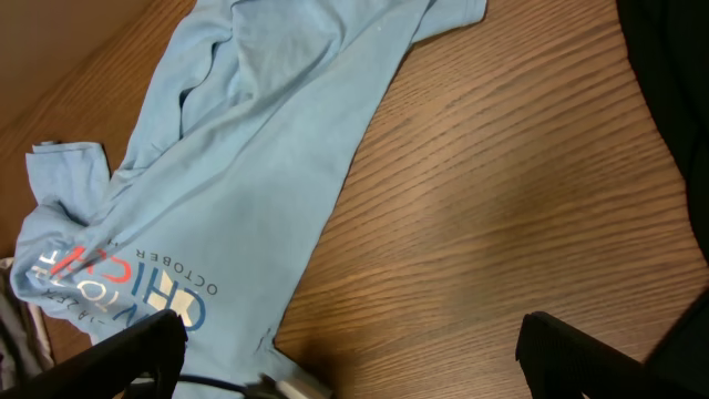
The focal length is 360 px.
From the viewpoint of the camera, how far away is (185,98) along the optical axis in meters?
0.40

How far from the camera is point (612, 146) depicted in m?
0.28

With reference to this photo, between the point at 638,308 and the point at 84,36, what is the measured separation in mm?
627

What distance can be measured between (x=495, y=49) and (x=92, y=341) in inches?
24.64

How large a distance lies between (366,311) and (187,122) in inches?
11.20

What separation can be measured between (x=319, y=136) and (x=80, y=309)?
41.8 cm

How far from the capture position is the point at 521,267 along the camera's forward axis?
31.3cm

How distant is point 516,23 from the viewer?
0.964ft

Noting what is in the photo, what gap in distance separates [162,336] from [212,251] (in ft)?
1.19

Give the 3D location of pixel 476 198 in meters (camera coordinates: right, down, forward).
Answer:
(0.112, 0.001, 0.320)

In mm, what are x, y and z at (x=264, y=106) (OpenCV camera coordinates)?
(-90, -94, 371)

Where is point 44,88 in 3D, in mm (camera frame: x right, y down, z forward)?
(-412, -148, 479)

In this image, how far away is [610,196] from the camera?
11.22 inches

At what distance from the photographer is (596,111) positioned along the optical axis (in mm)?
282

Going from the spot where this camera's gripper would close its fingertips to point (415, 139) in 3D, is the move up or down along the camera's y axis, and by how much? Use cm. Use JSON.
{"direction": "up", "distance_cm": 8.9}

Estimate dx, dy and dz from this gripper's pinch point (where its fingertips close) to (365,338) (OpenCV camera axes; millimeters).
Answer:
(14, 111, 277)

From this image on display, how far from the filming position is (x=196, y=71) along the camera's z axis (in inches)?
15.12

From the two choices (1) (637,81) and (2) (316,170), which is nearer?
(1) (637,81)

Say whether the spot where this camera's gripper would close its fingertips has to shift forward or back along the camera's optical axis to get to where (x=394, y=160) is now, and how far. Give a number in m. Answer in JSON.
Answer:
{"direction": "forward", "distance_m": 0.246}

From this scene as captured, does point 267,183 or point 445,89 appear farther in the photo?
point 267,183

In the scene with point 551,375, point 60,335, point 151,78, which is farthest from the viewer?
point 60,335

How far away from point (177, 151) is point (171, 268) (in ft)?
0.49

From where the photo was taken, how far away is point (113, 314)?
0.48 meters

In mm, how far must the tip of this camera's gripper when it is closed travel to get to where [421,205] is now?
252

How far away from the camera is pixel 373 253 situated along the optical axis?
0.36 meters

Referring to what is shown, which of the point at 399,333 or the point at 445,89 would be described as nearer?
the point at 445,89

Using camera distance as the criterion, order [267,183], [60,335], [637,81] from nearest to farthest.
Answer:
[637,81] → [267,183] → [60,335]
